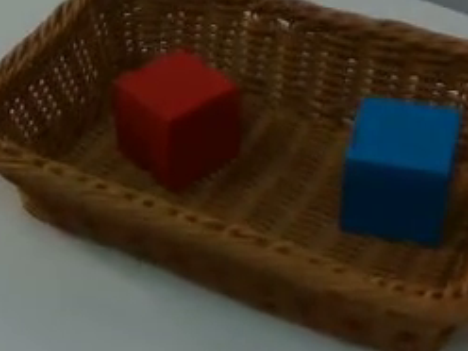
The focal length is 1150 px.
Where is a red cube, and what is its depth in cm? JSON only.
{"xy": [176, 104], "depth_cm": 60.3}
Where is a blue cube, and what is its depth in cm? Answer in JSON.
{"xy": [402, 144], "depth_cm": 56.3}
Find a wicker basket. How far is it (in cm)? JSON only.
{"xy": [251, 233], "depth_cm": 52.5}
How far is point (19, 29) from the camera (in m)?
0.776
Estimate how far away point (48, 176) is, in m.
0.568
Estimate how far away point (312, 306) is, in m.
0.545
